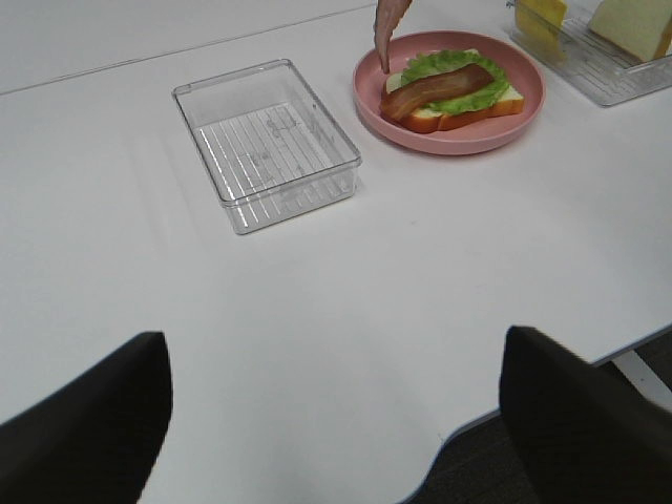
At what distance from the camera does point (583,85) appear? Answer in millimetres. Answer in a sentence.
From the viewpoint of this photo, point (583,85) is 598 millimetres away.
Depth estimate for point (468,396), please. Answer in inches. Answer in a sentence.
Point (468,396) appears at a camera distance of 14.6 inches.
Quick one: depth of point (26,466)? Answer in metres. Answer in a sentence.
Point (26,466) appears at a camera distance of 0.068 metres.
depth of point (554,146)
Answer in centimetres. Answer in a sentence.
Along the camera's viewing axis, point (554,146) is 54.4 centimetres out.
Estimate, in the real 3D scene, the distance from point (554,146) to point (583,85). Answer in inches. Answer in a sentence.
From point (554,146) to point (583,85) it is 4.3 inches.
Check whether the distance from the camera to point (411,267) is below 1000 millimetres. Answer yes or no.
yes
